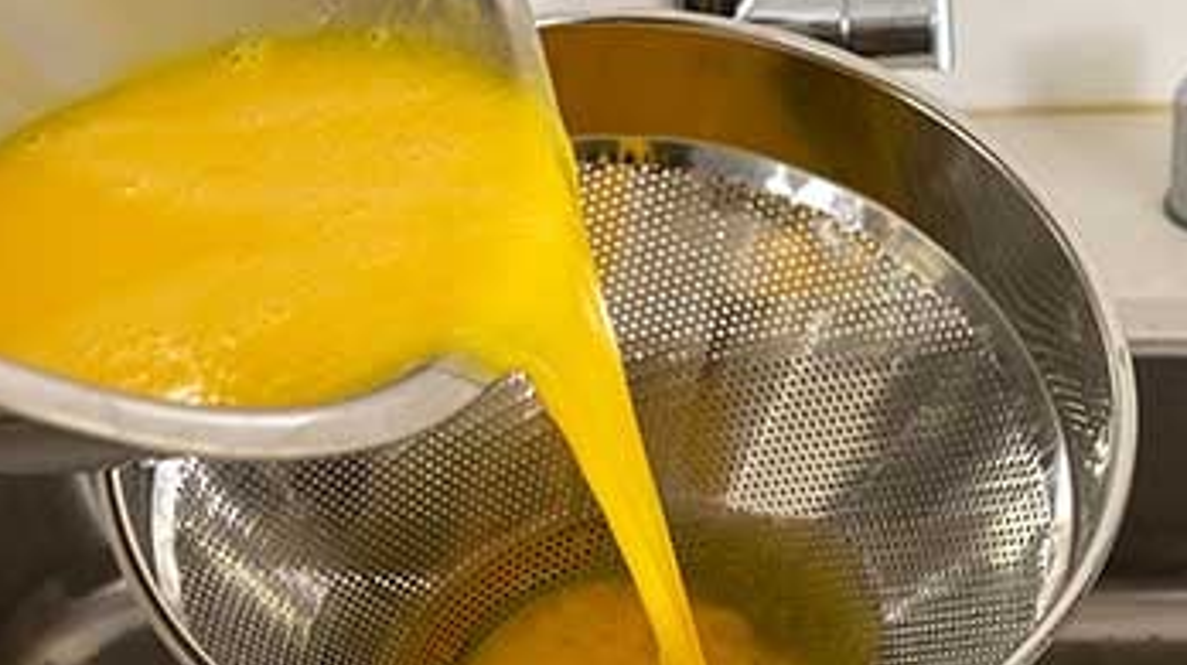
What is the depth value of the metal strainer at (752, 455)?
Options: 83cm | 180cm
83cm
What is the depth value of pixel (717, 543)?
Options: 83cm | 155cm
83cm
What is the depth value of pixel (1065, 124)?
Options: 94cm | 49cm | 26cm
94cm
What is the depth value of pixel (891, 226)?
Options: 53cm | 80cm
80cm
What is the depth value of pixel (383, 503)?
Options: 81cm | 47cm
81cm
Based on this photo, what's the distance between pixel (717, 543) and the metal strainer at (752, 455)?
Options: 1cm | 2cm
2cm
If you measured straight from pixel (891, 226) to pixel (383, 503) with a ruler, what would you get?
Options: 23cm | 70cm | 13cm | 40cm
13cm
